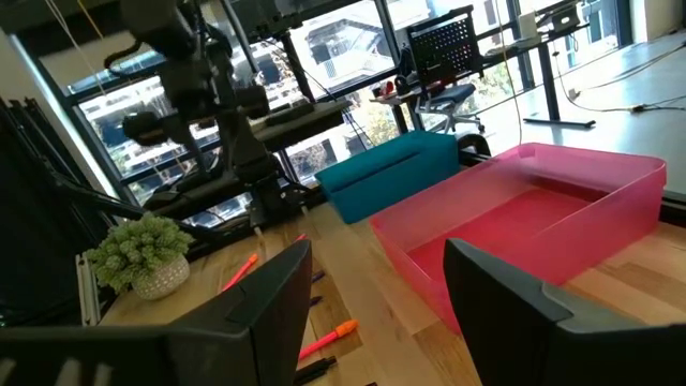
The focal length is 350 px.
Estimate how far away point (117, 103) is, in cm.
300.2
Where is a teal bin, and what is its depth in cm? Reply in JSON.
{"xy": [408, 164], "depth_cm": 62.5}
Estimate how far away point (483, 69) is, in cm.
241.5
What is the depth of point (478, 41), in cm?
228.7
